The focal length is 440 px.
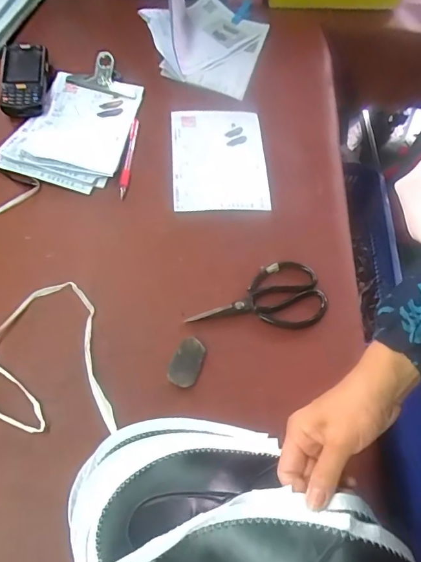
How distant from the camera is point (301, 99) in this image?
1.042 metres

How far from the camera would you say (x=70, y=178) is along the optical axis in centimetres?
70.7

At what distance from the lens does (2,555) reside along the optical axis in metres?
0.440

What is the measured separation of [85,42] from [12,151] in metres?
0.367

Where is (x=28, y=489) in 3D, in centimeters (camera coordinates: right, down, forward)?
(-19.9, 22.9, 47.7)

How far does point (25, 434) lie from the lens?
50.4 centimetres

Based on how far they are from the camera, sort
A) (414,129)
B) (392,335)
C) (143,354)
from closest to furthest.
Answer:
(392,335), (143,354), (414,129)

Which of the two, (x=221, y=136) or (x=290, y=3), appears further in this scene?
(x=290, y=3)

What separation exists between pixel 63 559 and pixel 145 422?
0.161m

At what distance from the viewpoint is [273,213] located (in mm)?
674

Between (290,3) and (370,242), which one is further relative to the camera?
(370,242)

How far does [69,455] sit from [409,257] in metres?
1.498

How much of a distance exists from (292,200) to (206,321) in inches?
9.96

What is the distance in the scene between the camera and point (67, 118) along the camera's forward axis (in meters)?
0.772

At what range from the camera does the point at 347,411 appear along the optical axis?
36.2 centimetres

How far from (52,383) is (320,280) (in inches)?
14.99

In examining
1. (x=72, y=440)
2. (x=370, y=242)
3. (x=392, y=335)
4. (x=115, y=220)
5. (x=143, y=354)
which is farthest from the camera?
(x=370, y=242)

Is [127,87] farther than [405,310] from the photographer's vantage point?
Yes

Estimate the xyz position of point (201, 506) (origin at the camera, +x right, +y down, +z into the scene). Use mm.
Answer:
(-9, 228, 431)

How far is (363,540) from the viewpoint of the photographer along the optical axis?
321 mm

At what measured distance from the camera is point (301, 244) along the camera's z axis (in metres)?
0.653

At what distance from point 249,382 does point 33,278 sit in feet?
1.068

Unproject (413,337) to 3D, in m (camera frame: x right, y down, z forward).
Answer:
(0.167, 0.046, 0.352)
